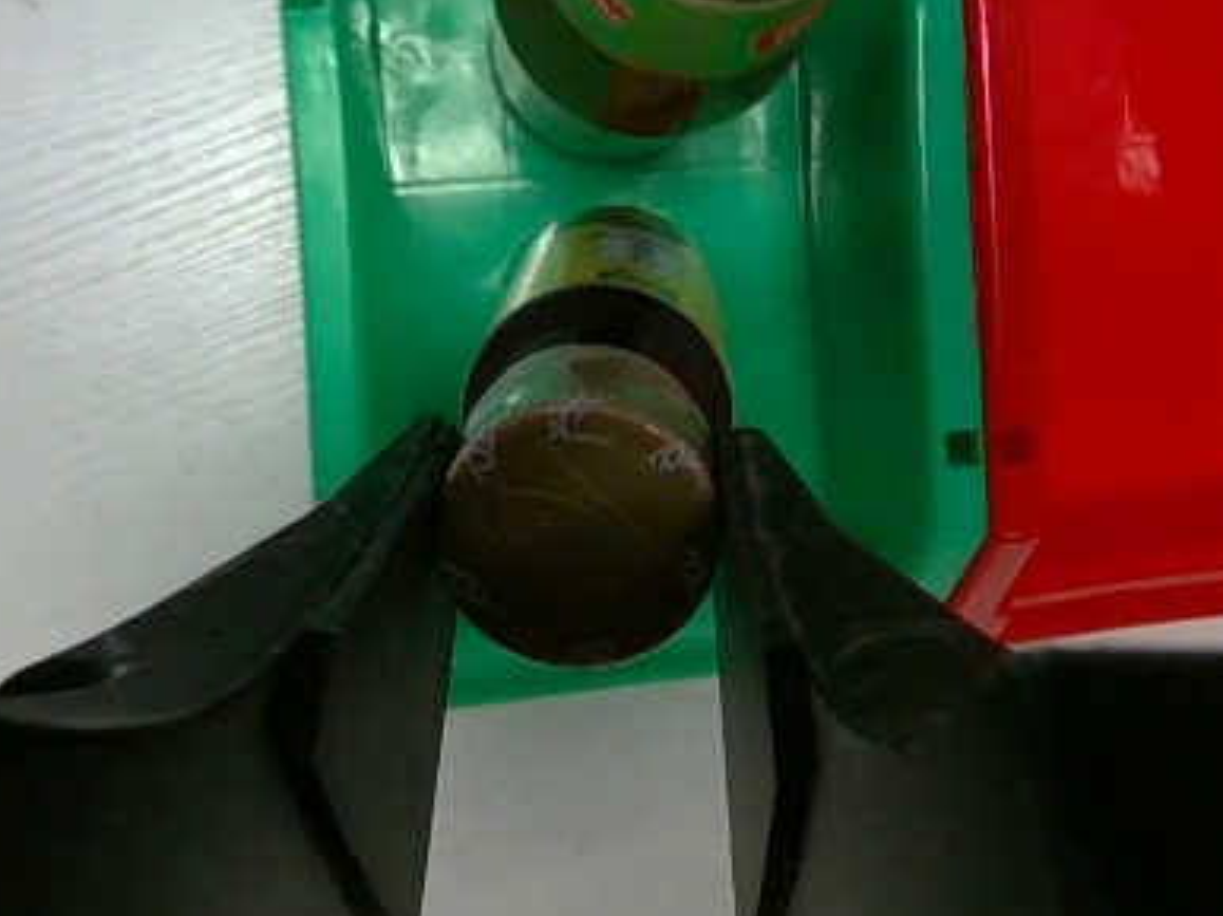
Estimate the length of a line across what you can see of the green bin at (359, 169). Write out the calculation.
Real span ≈ 11.9 cm
Opposite edges: (298, 205), (969, 170)
Span in the image = sqrt((969 - 298)^2 + (205 - 170)^2) = 672 px
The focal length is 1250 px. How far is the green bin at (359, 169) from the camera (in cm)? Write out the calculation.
Distance from the camera = focal length * real span / span in the image = 1250 * 11.9 / 672 = 22.1 cm
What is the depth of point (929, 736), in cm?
4.3
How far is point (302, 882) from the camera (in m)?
0.079
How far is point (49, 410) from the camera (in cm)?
28.4
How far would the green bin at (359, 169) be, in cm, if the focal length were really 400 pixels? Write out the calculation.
Distance from the camera = focal length * real span / span in the image = 400 * 11.9 / 672 = 7.1 cm
